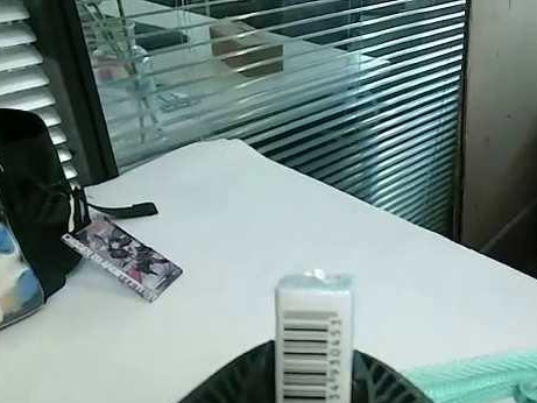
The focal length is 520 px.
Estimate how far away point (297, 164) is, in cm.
84.4
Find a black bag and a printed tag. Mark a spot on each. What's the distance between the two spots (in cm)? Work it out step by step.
Black bag: at (18, 162), depth: about 41.5 cm
Printed tag: at (124, 257), depth: about 47.2 cm
Gap in the image plane: about 9.5 cm
Depth gap = 47.2 - 41.5 = 5.7 cm
Distance = sqrt(gap in the image plane^2 + depth gap^2) = sqrt(9.5^2 + 5.7^2) = 11.1 cm
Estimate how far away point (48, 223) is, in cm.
43.9
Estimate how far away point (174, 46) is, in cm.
64.9
